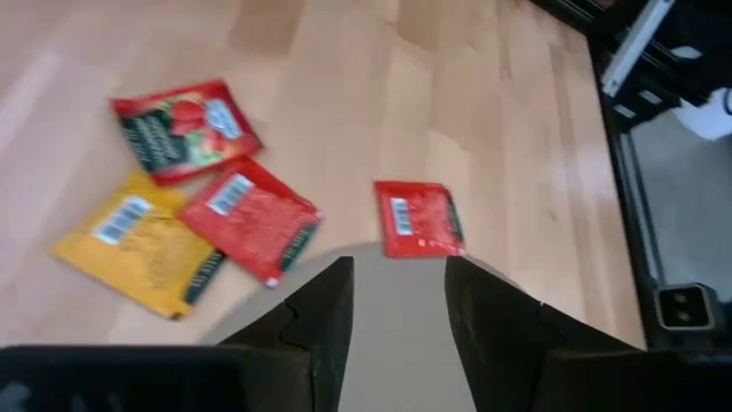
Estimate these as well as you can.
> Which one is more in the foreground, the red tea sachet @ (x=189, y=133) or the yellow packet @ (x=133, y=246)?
yellow packet
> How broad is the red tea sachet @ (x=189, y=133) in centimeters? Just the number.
7.3
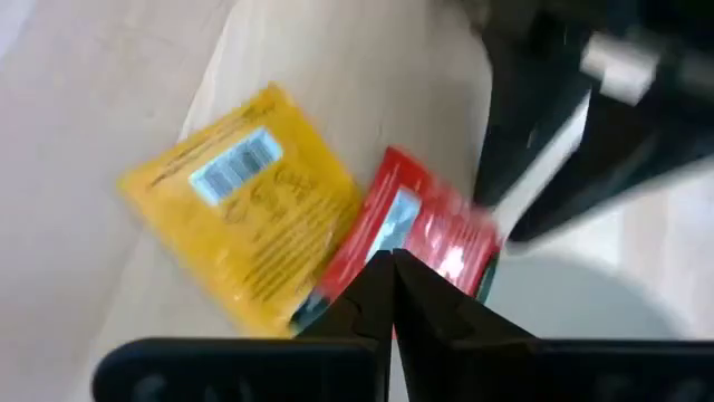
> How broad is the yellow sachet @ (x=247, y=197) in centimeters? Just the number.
6.2
